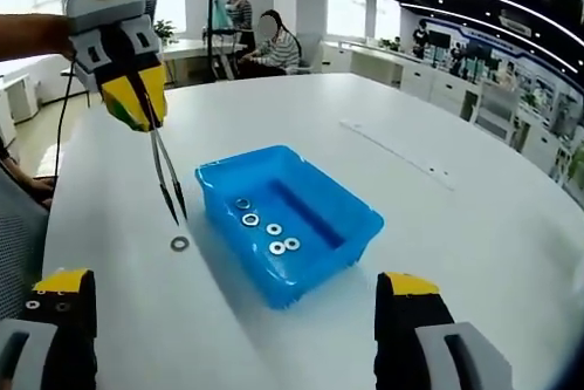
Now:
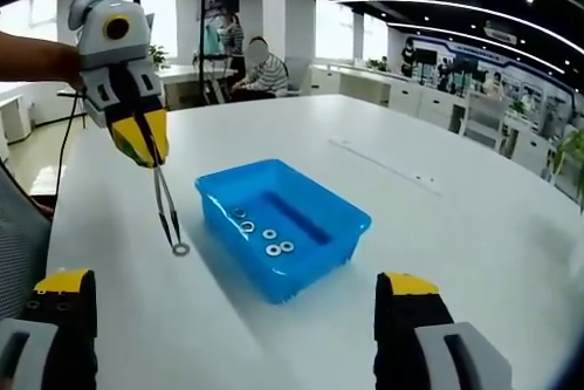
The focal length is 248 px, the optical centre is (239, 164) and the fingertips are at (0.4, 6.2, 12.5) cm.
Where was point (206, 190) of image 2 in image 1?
[208, 178]
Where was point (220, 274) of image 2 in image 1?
[220, 273]
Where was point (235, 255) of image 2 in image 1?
[237, 252]
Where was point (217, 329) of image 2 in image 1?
[215, 334]
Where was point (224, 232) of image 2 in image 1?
[225, 225]
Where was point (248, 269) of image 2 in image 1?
[250, 269]
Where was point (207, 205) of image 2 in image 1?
[209, 195]
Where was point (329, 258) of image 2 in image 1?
[336, 259]
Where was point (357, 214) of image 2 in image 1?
[369, 215]
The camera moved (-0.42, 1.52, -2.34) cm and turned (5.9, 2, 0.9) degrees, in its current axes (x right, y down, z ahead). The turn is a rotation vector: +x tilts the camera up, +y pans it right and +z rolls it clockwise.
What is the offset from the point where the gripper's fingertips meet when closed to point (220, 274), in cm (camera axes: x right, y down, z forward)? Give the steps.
In image 1: (220, 273)
Lens distortion: small
Without the rotation = (220, 273) rotated by (-5.9, -2, -0.9) degrees = (212, 306)
Shift in y = 306 - 274 = 32 px
Pixels from centre = 306 - 164 = 142 px
Depth = (focal length × move down - pixels from centre × move ahead) / shift = (248 × 1.52 - 142 × (-2.34)) / 32 = (376.96 - (-332.28)) / 32 = 709.24 / 32 = 22.2 cm
Right of the camera ≈ -1.8 cm
Down from the camera ≈ 10.6 cm
Offset = (right, down, depth) - fingertips = (-1.8, 10.6, 22.2) - (0.4, 6.2, 12.5) = (-2.2, 4.4, 9.7) cm
Would closing now pinch that exact spot? no
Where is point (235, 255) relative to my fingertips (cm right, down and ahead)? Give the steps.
In image 1: (237, 252)
Lens distortion: small
Without the rotation = (237, 252) rotated by (-5.9, -2, -0.9) degrees = (230, 282)
Shift in y = 282 - 255 = 27 px
Pixels from centre = 282 - 164 = 118 px
Depth = (focal length × move down - pixels from centre × move ahead) / shift = (248 × 1.52 - 118 × (-2.34)) / 27 = (376.96 - (-276.12)) / 27 = 653.08 / 27 = 24.2 cm
Right of the camera ≈ -0.4 cm
Down from the camera ≈ 9.4 cm
Offset = (right, down, depth) - fingertips = (-0.4, 9.4, 24.2) - (0.4, 6.2, 12.5) = (-0.8, 3.2, 11.7) cm
Would closing now pinch that exact spot? no
